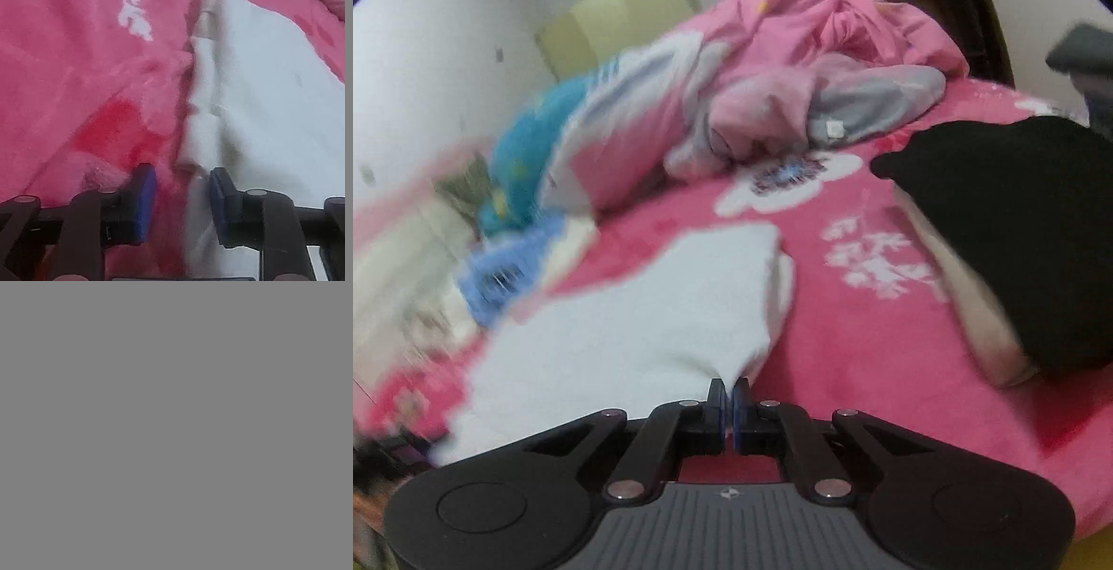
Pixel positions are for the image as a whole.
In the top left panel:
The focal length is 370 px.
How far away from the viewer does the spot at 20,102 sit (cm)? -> 13.4
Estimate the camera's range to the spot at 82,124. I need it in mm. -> 147
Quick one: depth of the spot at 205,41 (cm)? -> 22.3
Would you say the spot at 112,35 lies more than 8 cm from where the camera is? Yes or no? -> Yes
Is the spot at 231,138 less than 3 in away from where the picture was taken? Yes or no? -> No
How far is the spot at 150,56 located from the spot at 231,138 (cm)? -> 6.4
